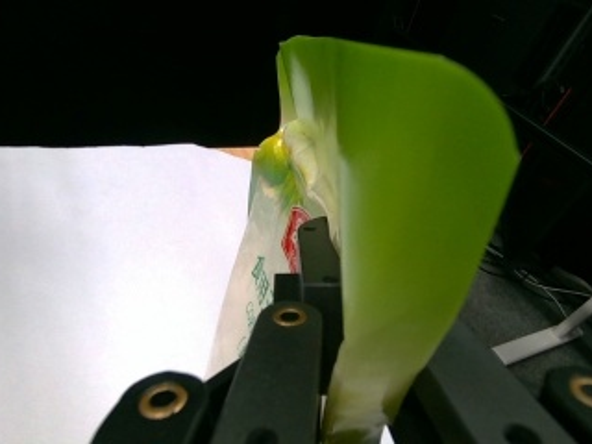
**Question:** i need the depth for the spot at pixel 550,123
Roughly is fine.
**Answer:** 67 inches.

**Question:** Depth ordering question: the spot at pixel 559,289 in front of the spot at pixel 141,267 relative to the camera?
**Answer:** no

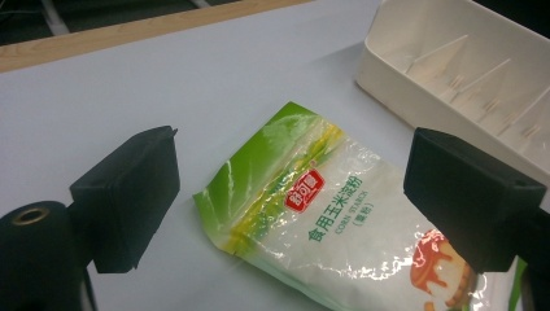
**Question:** i need the depth for the spot at pixel 380,104
Roughly is fine.
**Answer:** 13 inches.

**Question:** Depth ordering question: the spot at pixel 423,195 in front of the spot at pixel 354,92 relative to the camera?
**Answer:** yes

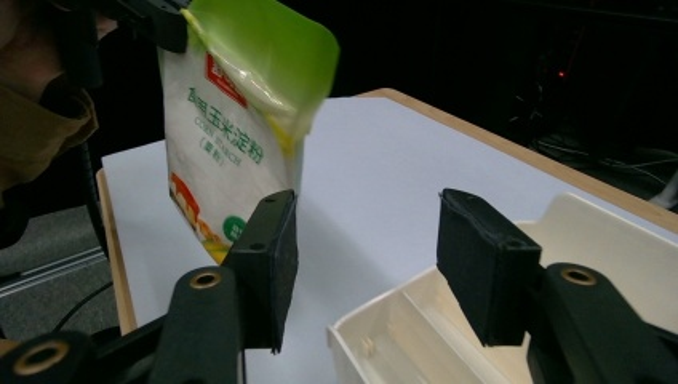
**Question:** i need the depth for the spot at pixel 223,66
Roughly is fine.
**Answer:** 7 inches.

**Question:** Depth ordering question: the spot at pixel 48,330 in front of the spot at pixel 563,285 relative to the camera?
**Answer:** no

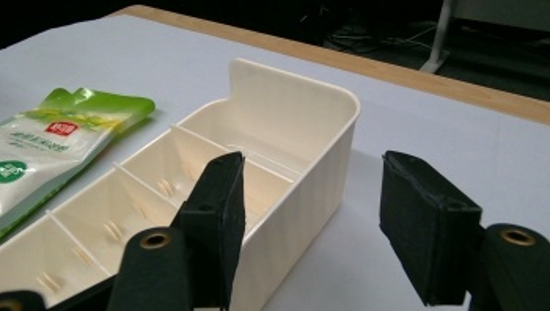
**Question:** i need the depth for the spot at pixel 387,278
Roughly is fine.
**Answer:** 9 inches.

**Question:** Depth ordering question: the spot at pixel 533,91 in front of the spot at pixel 538,157 relative to the camera?
**Answer:** no

